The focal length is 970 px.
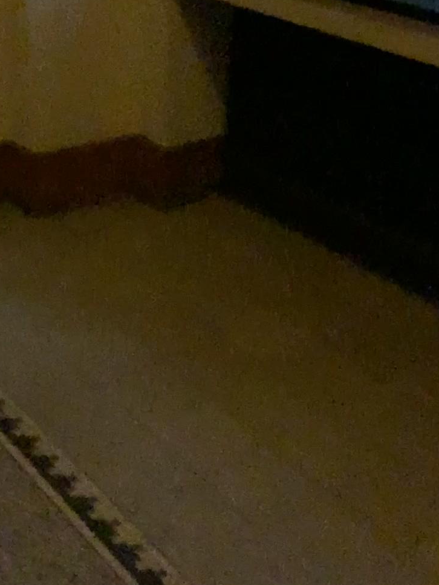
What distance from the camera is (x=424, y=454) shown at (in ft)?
7.50

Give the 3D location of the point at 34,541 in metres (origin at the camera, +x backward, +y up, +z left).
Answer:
(-1.99, -0.49, 0.37)

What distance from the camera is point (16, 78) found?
3119 mm

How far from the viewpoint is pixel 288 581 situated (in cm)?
194

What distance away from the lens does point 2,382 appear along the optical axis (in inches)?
95.6

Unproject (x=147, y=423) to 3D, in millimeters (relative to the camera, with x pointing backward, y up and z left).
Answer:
(-2325, -304, 170)

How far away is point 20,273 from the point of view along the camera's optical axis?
9.49 ft

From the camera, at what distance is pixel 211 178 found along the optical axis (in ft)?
11.0

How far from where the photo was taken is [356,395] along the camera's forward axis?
246 centimetres

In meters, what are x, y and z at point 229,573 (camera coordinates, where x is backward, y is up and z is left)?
(-1.95, -0.53, -0.02)

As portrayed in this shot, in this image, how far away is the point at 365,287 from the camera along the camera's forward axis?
2919 millimetres

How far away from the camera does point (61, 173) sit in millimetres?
3264
